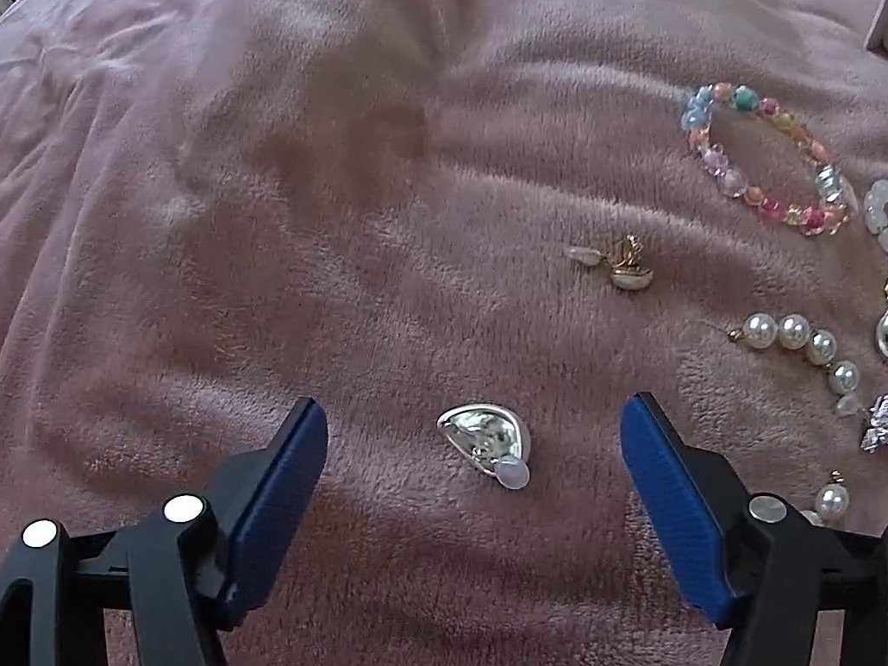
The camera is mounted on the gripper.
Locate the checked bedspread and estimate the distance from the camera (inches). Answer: I don't see the checked bedspread anywhere in the frame.
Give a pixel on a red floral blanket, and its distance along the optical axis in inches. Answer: I don't see any red floral blanket in this image.
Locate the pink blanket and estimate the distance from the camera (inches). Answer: 290,105, 7.6 inches
